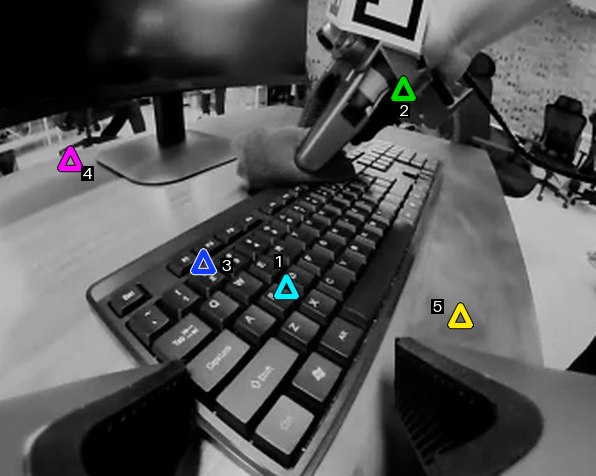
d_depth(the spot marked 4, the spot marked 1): 185 millimeters.
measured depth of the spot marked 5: 164 millimeters.
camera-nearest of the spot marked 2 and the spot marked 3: The spot marked 3.
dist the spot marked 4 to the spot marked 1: 418 millimeters.
